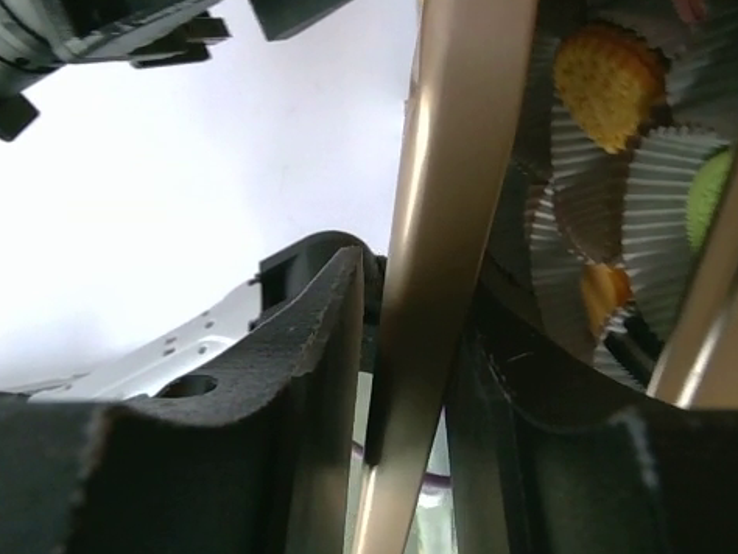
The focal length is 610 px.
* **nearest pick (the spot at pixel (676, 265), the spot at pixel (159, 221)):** spot at pixel (676, 265)
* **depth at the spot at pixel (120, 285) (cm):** 73.7
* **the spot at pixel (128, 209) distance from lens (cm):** 67.9
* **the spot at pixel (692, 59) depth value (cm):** 13.7
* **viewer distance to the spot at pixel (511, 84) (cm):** 8.0
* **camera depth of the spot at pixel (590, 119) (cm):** 20.4
